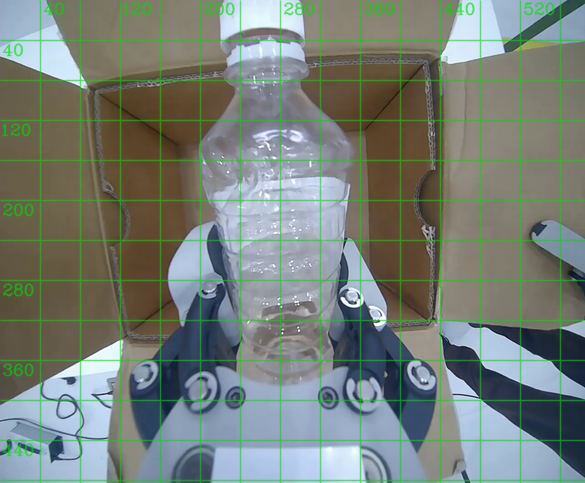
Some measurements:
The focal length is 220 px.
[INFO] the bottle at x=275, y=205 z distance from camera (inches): 3
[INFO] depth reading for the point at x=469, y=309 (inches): 7
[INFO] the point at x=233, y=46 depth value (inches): 3
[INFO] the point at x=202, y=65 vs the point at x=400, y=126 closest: point at x=202, y=65
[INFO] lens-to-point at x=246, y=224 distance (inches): 3
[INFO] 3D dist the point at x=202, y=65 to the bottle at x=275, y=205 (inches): 6
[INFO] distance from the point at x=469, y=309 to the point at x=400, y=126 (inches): 7
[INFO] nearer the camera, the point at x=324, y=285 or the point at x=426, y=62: point at x=324, y=285
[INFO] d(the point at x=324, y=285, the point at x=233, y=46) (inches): 4
